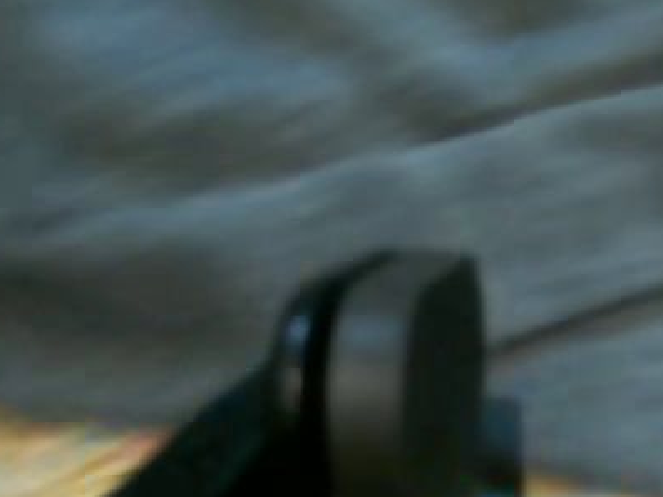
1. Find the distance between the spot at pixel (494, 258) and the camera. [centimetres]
15.6
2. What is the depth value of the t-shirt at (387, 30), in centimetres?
17.5
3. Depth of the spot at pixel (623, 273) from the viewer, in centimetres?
14.9
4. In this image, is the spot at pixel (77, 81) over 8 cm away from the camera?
Yes.
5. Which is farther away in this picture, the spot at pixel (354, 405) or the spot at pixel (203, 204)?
spot at pixel (203, 204)
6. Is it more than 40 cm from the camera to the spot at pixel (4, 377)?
No.
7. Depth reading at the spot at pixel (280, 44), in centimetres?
18.1
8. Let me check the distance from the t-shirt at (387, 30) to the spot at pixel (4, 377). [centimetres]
9.0
